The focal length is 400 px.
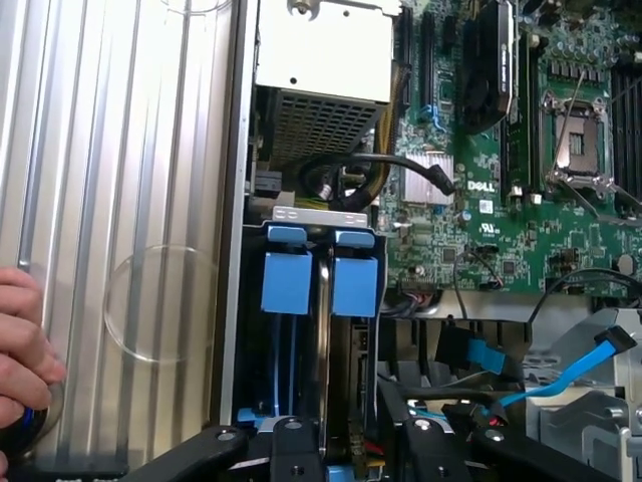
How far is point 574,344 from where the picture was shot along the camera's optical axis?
299 mm

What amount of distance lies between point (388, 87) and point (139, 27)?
0.864 feet

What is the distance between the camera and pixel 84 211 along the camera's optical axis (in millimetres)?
312

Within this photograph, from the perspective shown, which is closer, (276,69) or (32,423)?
(276,69)

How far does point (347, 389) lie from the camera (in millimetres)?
181

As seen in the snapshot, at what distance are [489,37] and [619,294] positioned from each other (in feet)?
0.879

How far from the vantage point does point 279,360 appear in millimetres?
197

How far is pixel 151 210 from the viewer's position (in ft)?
1.055

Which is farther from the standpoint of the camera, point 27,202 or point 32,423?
point 27,202

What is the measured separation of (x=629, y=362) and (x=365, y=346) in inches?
8.36

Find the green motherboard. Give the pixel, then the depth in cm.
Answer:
(502,201), 35.4 cm

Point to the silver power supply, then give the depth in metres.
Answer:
[321,60], 0.178 metres

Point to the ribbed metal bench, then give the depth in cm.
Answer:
[131, 151], 32.3 cm

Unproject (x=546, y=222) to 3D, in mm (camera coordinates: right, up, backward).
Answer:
(209, 22, -362)

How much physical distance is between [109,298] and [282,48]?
0.239 meters

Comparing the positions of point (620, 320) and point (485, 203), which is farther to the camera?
point (485, 203)

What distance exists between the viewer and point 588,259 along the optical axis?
1.207 feet

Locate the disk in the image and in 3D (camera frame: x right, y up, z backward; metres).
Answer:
(356, 286), at (0.017, -0.019, -0.181)

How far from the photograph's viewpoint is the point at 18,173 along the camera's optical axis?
305mm

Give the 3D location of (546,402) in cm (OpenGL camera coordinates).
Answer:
(14.8, -10.3, -25.6)

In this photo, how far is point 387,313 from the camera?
309 mm
